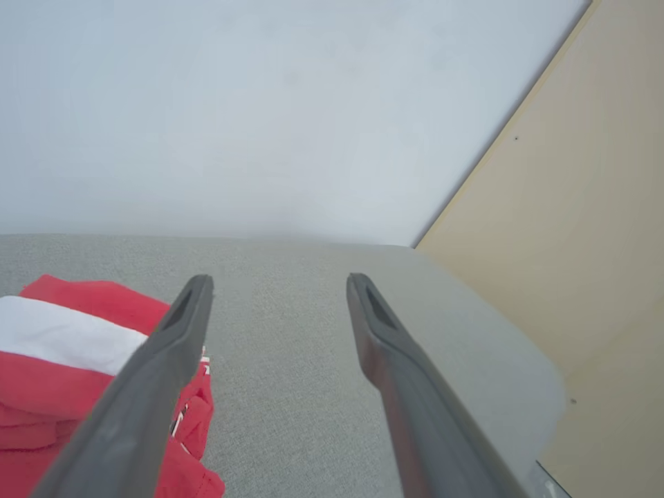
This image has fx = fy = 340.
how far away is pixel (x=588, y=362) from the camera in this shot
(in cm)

75.4 centimeters

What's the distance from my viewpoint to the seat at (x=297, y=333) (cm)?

39.3 centimeters

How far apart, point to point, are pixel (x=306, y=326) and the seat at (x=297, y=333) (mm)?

18 millimeters

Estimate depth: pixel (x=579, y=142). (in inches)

30.5 inches

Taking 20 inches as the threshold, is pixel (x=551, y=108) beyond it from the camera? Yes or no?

Yes

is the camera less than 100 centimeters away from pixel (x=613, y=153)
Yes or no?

Yes

